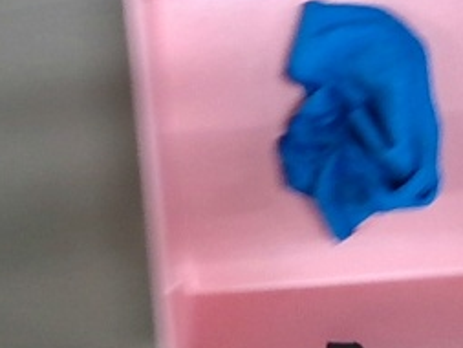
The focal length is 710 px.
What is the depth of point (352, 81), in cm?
44.9
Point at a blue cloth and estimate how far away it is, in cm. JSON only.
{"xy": [361, 143], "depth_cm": 44.6}
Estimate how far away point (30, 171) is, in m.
0.489
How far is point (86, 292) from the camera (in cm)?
50.3
